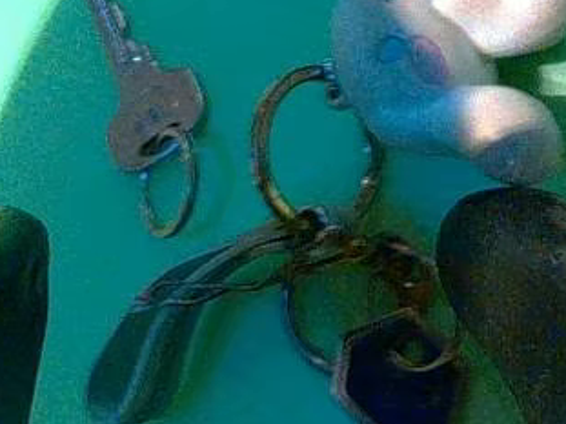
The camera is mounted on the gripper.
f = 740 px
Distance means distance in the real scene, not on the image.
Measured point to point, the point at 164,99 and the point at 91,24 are 3.7 centimetres apart.
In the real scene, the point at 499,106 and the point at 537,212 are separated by 1.7 centimetres, point to point.
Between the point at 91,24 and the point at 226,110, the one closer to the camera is the point at 226,110.
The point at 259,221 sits 13.3 centimetres from the camera.
